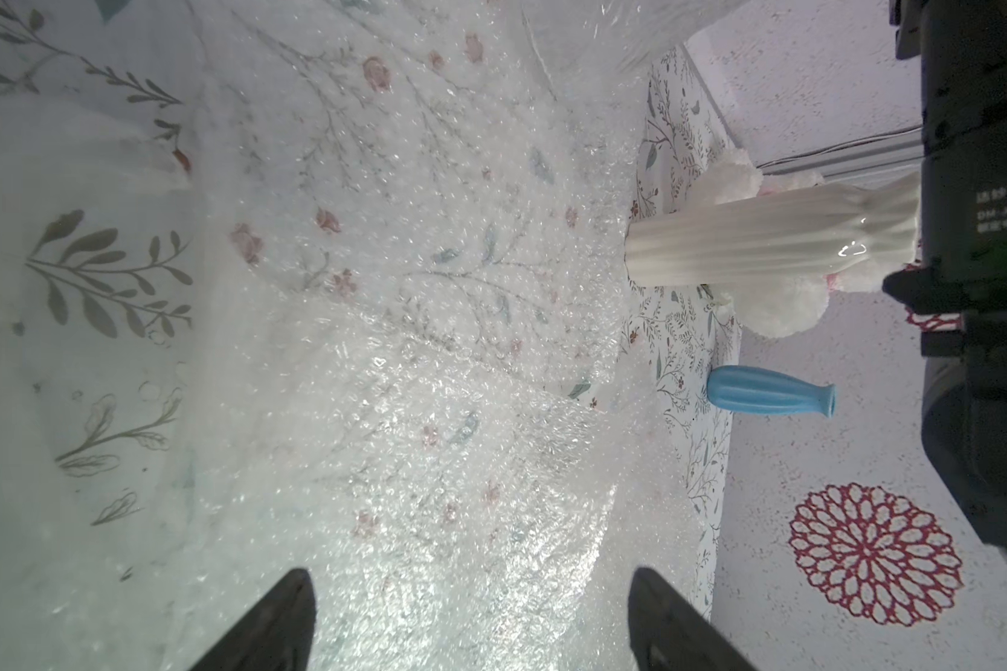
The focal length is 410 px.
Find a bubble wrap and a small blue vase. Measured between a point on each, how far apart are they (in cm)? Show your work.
Bubble wrap: at (382, 464), depth ≈ 20.3 cm
Small blue vase: at (756, 391), depth ≈ 50.5 cm
Difference across the image ≈ 39.7 cm
Depth difference = 50.5 - 20.3 = 30.2 cm
Straight-line distance = √(difference across the image² + depth difference²) = √(39.7² + 30.2²) = 49.9 cm
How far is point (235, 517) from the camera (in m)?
0.160
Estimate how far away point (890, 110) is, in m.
0.529
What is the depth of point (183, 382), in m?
0.146
